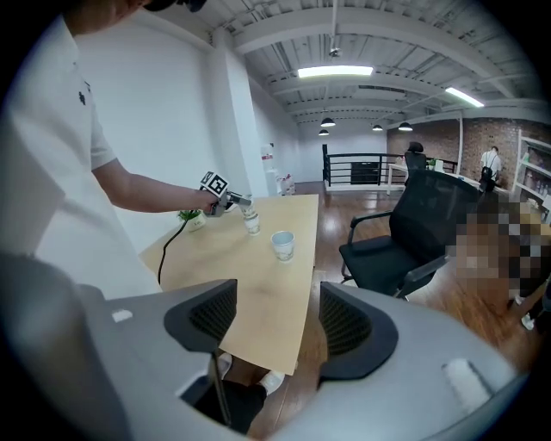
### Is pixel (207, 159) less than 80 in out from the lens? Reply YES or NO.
YES

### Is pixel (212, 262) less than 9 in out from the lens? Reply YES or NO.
NO

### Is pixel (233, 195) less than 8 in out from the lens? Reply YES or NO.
NO

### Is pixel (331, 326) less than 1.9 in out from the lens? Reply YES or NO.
NO

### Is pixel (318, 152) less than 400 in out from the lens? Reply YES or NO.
YES

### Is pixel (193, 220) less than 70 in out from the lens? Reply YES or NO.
YES

